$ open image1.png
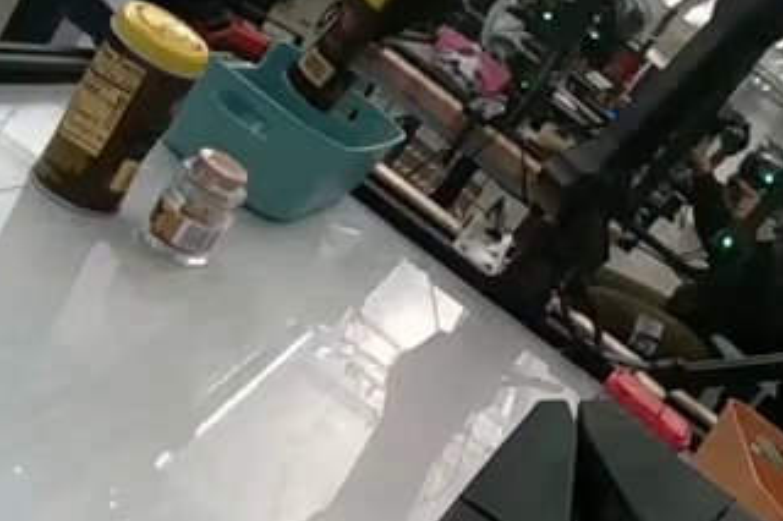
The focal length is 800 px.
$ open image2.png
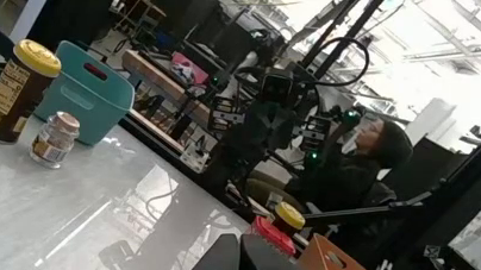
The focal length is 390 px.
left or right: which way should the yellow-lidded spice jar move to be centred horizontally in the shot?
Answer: Right
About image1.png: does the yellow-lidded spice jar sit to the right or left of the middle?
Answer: Left
